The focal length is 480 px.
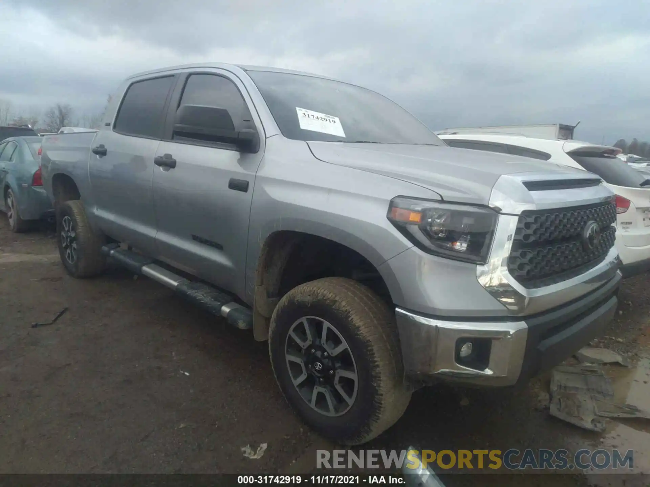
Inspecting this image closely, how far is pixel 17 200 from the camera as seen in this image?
23.2 feet

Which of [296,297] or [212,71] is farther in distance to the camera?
[212,71]

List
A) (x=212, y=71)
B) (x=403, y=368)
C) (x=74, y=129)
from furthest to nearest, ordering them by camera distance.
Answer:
1. (x=74, y=129)
2. (x=212, y=71)
3. (x=403, y=368)

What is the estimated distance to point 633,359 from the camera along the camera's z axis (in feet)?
12.3

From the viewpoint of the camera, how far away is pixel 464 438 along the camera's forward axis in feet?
8.81

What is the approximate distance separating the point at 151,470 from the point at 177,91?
2.58 metres

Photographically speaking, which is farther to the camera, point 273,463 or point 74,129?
point 74,129

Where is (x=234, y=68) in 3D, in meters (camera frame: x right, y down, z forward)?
(-0.61, -1.19, 3.24)

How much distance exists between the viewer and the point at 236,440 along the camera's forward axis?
256cm

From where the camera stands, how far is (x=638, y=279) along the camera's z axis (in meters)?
5.74

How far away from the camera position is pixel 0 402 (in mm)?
2805

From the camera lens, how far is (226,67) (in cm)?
328

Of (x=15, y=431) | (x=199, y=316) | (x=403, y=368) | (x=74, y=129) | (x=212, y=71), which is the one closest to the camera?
(x=403, y=368)

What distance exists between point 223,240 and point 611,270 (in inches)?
87.2

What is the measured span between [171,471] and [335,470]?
2.62 feet

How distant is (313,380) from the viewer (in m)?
2.56

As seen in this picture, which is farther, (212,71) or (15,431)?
(212,71)

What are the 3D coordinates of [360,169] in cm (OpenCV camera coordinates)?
(17, -36, 234)

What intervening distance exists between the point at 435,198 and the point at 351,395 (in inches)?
40.9

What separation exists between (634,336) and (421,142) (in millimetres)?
2611

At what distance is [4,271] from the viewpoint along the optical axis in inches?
213

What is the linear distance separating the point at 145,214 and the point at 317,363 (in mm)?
1985

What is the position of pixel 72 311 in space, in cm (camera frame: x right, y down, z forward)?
(-223, 60, 425)
